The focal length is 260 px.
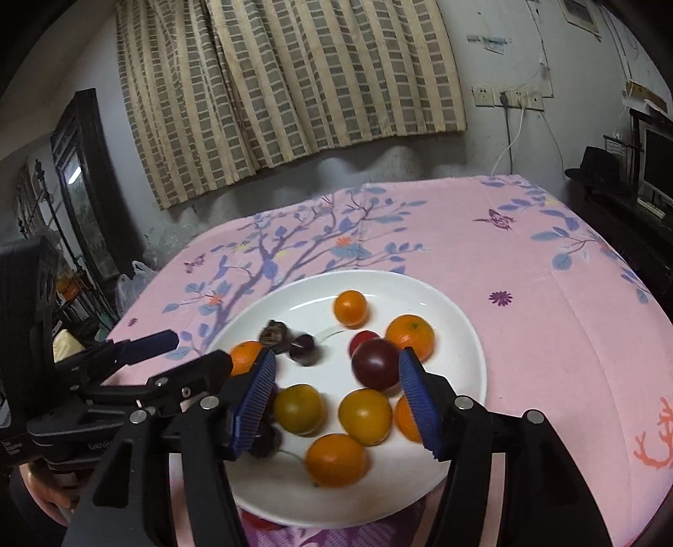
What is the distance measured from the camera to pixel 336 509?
12.1 cm

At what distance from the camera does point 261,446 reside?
0.158 meters

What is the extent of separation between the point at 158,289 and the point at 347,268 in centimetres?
42.2

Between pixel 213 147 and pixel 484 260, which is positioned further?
pixel 213 147

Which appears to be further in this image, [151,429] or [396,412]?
[396,412]

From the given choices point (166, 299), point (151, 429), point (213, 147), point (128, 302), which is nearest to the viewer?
point (151, 429)

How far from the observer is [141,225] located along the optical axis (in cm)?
123.9

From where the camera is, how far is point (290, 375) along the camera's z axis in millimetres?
231

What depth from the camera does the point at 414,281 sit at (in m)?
0.254

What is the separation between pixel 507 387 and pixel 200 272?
1.760 feet

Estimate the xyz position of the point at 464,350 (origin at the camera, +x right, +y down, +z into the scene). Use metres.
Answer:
(0.101, 0.051, 0.185)

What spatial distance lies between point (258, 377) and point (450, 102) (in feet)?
3.073

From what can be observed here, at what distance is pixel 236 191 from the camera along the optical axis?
106.2cm

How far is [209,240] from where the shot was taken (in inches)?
23.80

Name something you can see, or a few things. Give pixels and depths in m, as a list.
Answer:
- dark cherry (305, 348): 0.226 m
- dark red plum (375, 363): 0.176 m
- white plate (467, 337): 0.188 m

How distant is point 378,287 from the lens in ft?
0.911

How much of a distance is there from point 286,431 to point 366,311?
0.453 feet

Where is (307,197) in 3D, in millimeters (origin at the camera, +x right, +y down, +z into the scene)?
(-131, -377, 1051)
